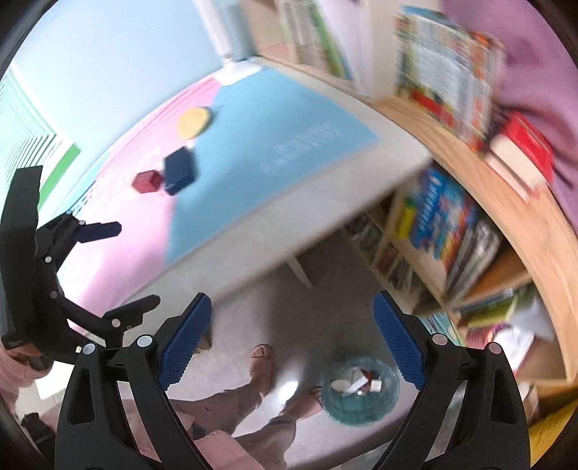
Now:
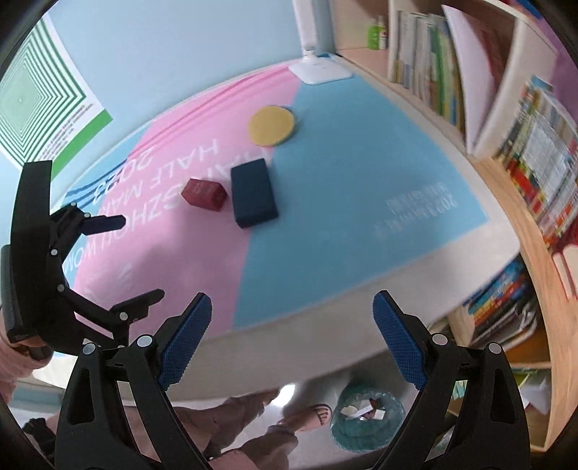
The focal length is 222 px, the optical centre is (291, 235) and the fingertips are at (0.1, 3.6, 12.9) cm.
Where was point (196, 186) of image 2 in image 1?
[140, 176]
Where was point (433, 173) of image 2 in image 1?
[320, 118]
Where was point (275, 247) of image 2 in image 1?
[192, 201]
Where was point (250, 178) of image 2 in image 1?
[175, 160]
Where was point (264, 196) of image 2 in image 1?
[184, 169]
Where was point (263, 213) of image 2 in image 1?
[183, 178]
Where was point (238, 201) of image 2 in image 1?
[168, 178]
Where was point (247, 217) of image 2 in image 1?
[173, 186]
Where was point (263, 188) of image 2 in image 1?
[183, 163]
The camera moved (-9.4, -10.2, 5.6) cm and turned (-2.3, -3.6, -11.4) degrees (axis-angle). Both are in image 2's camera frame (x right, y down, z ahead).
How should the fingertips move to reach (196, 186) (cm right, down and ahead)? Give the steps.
Match in image 1: (140, 176)
Lens distortion: too large to triangulate
Depth by eye ≈ 27.9 cm
Right of the camera ≈ -13.1 cm
Down from the camera ≈ -6.8 cm
Offset = (right, down, depth) - fingertips = (-13.1, -6.8, 27.9) - (0.1, 3.6, 12.9) = (-13.2, -10.4, 15.0) cm
Is that point where the fingertips would close? no
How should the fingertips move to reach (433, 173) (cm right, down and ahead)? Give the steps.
Match in image 1: (320, 118)
Lens distortion: too large to triangulate
Depth by eye ≈ 25.7 cm
Right of the camera ≈ 20.0 cm
Down from the camera ≈ -8.8 cm
Offset = (right, down, depth) - fingertips = (20.0, -8.8, 25.7) - (0.1, 3.6, 12.9) = (19.9, -12.4, 12.8) cm
Is that point where the fingertips would close? no
